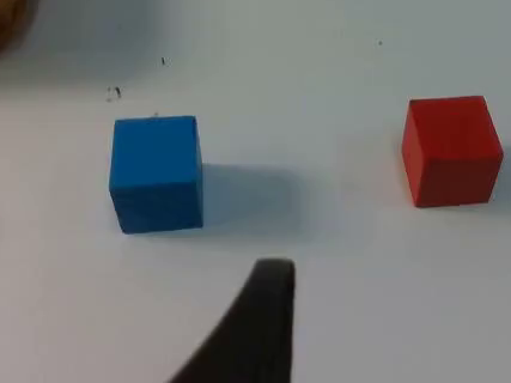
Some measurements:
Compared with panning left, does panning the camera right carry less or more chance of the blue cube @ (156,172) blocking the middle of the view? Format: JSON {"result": "less"}
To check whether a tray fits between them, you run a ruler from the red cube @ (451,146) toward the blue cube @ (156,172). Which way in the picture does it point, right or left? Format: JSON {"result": "left"}
